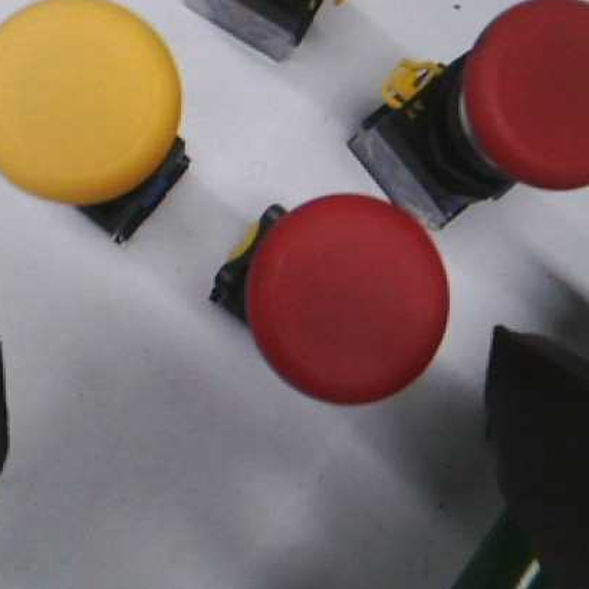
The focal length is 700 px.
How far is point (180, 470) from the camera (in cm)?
19.6
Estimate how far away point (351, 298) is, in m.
0.13
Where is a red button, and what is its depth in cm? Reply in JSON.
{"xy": [348, 288], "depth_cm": 13.0}
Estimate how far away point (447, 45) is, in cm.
22.0
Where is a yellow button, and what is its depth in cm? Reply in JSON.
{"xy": [76, 81], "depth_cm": 12.9}
